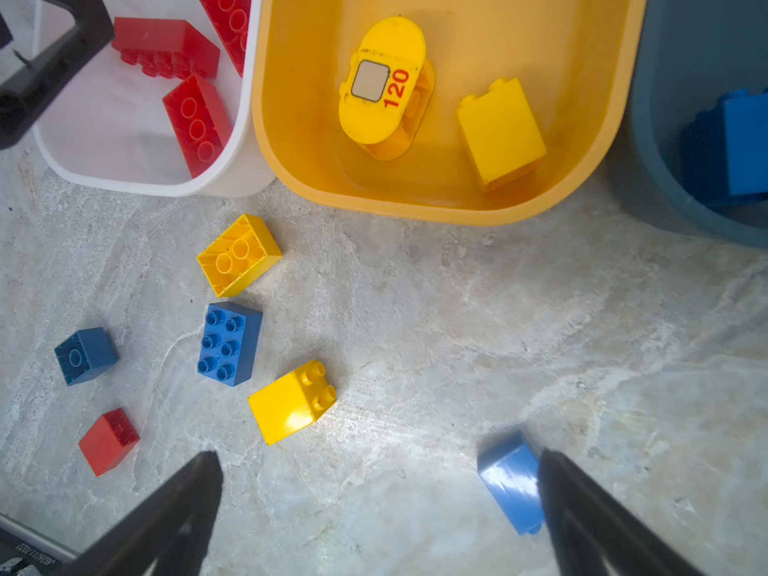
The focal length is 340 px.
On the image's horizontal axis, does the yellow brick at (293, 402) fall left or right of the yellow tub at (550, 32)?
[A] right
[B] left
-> [B] left
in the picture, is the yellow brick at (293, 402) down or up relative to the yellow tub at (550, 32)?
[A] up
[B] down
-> [B] down
